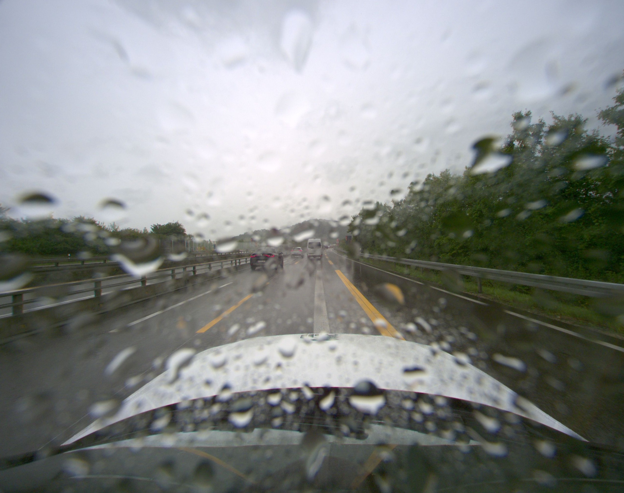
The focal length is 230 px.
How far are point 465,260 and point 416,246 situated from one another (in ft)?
20.3

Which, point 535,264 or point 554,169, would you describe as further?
point 535,264

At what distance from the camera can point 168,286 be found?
856 centimetres

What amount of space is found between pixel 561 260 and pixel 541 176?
3.92m

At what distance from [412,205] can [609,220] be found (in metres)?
15.6

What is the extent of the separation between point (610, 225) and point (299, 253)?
30.1 m

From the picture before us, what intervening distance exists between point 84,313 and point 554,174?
1522 cm

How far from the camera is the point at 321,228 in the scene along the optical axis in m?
69.2

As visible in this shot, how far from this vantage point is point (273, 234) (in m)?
67.6

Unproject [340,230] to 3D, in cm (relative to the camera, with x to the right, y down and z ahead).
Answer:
(714, -440, 6876)

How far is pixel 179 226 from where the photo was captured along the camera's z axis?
209 ft

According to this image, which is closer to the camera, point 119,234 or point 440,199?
point 440,199

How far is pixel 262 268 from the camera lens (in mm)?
14857

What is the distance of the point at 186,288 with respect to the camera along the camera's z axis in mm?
8928

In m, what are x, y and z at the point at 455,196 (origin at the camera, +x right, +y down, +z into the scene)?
(8.28, -2.88, 13.89)

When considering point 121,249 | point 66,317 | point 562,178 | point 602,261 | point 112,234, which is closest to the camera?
point 66,317

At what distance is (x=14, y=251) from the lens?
95.8 ft

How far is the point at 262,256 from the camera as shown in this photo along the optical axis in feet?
48.9

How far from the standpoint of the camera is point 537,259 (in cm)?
939

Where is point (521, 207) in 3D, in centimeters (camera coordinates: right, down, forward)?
(877, -159, 999)

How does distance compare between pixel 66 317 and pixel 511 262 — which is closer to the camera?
pixel 66 317

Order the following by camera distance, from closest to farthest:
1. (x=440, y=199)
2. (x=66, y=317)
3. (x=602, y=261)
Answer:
1. (x=66, y=317)
2. (x=602, y=261)
3. (x=440, y=199)

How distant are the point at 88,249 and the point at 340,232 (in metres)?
54.3
